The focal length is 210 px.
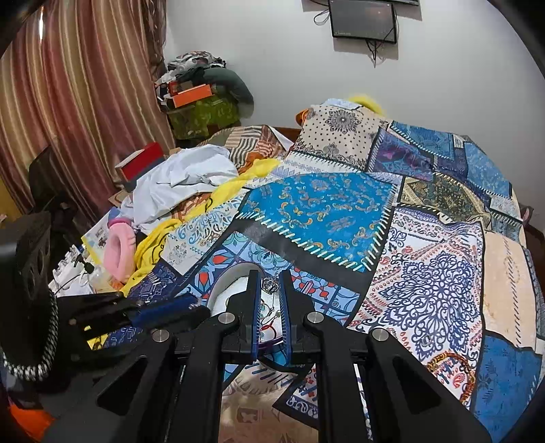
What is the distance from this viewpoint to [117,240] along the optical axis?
0.552m

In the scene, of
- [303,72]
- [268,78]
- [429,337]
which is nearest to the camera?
[429,337]

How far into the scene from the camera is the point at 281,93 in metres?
1.361

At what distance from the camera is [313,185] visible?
346 mm

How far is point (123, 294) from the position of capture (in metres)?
0.143

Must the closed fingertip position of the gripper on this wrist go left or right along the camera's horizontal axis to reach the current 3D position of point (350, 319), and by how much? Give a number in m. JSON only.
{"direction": "right", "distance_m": 0.085}

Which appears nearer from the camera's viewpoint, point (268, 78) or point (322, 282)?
point (322, 282)

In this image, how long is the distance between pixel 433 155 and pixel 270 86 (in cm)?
130.6

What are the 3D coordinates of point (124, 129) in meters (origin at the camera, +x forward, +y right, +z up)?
(1.278, -1.136, 0.770)

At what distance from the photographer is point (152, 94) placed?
130.1cm

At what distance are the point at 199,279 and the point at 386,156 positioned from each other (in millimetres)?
569

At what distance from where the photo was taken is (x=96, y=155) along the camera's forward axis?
1.131m

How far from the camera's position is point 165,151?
1.577 m

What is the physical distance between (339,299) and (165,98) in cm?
175.0

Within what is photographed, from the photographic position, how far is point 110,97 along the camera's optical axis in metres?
1.087

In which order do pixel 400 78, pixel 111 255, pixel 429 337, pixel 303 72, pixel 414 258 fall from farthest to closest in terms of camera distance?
pixel 303 72
pixel 400 78
pixel 111 255
pixel 414 258
pixel 429 337

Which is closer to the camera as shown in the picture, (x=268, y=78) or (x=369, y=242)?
(x=369, y=242)

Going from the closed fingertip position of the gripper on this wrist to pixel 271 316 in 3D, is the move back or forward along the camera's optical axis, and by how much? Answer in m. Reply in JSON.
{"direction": "forward", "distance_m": 0.060}

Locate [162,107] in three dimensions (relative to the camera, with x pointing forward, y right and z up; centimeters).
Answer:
(135.8, -82.9, 95.3)

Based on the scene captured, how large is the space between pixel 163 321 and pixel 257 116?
1.784m

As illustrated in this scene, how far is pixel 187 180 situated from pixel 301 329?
0.709 m

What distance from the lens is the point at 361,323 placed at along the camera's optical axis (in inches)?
6.46

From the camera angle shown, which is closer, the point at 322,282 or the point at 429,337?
the point at 429,337

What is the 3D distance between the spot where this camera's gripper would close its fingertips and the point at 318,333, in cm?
6.1

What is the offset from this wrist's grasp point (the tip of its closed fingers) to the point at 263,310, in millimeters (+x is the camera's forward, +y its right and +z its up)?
(65, -3, -47)

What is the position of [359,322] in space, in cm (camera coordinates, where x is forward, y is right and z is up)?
(17.0, 8.8, -9.1)

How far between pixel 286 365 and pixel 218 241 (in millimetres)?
196
